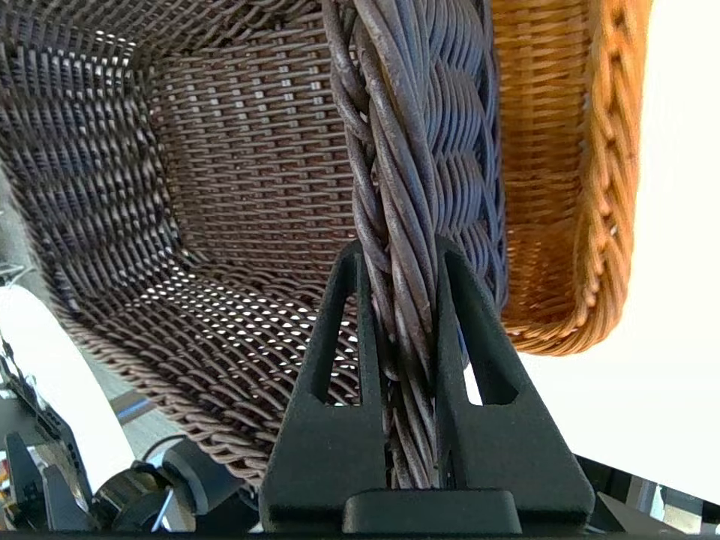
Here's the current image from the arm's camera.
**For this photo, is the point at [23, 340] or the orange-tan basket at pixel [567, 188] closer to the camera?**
The closer one is the orange-tan basket at pixel [567, 188].

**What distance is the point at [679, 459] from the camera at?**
Its depth is about 280 mm.

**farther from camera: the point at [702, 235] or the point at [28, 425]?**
The point at [28, 425], I'd say.

